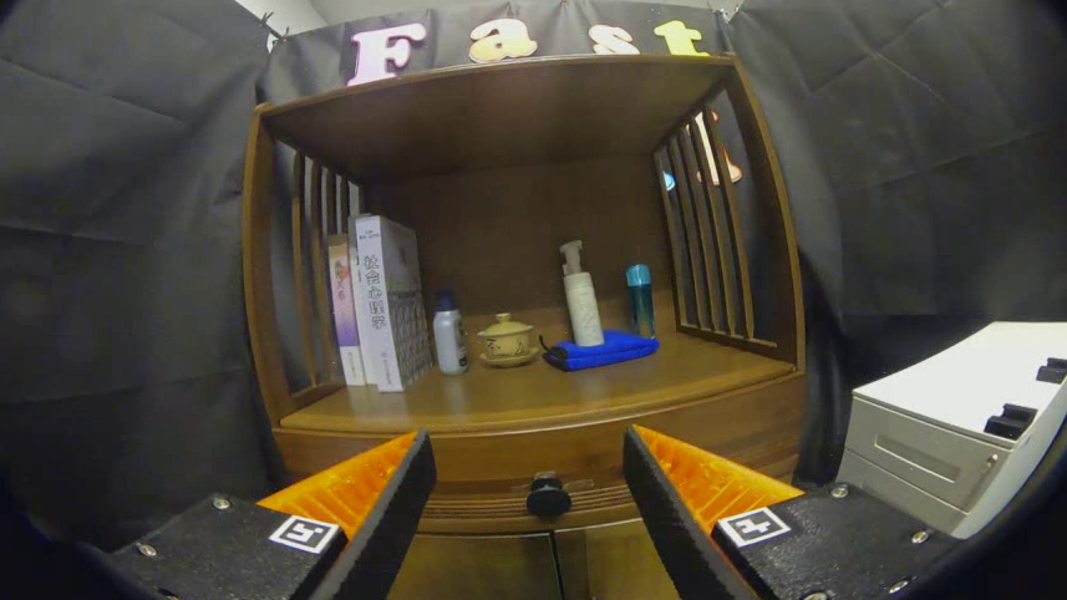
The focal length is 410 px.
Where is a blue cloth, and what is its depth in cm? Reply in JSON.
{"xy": [624, 346], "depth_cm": 51.1}
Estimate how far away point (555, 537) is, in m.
0.281
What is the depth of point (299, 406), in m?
0.366
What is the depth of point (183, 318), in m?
0.662
